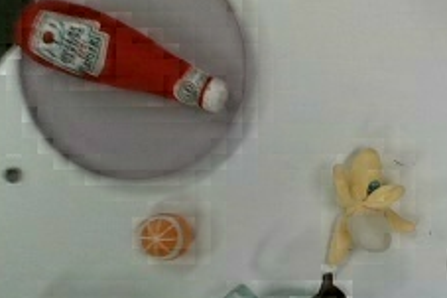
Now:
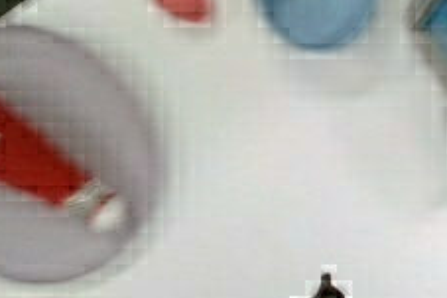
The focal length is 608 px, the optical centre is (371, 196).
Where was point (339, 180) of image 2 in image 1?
out of view
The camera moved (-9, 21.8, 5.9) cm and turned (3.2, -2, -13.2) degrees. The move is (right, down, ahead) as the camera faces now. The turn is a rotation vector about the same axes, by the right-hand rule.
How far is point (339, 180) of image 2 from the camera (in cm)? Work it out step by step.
Match in image 1: out of view, so can't triangulate
Depth by eye ≈ 58.0 cm
